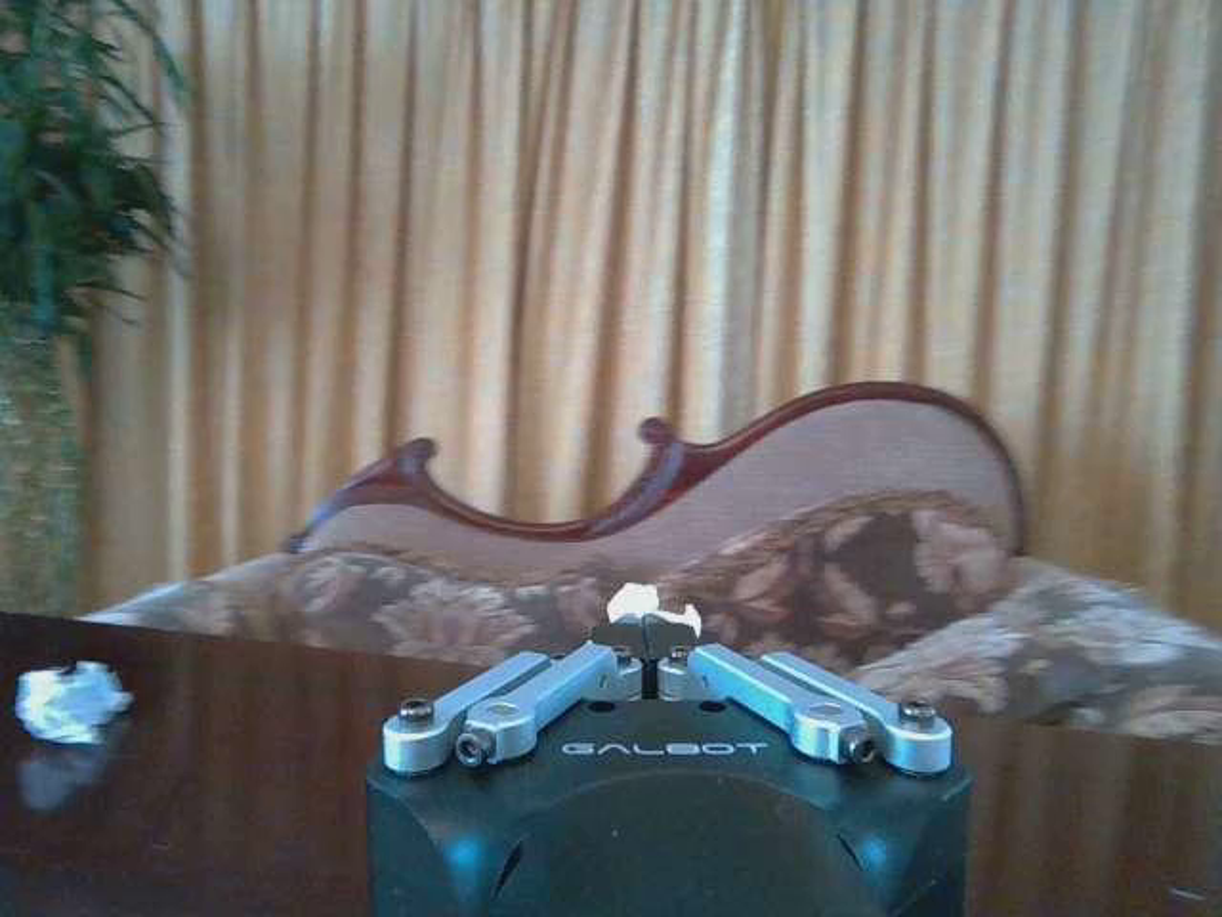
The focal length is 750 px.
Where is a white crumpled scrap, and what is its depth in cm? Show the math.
Position in the image: (67, 702)
Edge pixels: (73, 665), (73, 746)
Size in the image = 746 - 665 = 81 px
Actual size ≈ 4.4 cm
Distance = focal length * actual size / size in the image = 750 * 4.4 / 81 = 40.7 cm
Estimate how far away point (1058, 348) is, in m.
2.079
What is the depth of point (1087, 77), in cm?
203.5
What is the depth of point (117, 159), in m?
1.800
